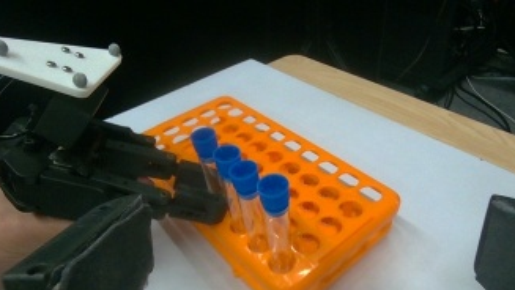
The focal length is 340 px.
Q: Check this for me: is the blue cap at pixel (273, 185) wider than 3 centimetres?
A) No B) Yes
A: A
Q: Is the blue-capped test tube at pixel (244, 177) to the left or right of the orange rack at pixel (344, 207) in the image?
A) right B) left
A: B
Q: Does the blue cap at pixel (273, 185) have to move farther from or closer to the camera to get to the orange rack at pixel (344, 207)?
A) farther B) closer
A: A
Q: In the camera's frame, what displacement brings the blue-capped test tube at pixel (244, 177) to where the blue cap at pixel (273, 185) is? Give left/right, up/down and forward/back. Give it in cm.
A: right 1.5 centimetres, then down 0.4 centimetres, then back 1.0 centimetres
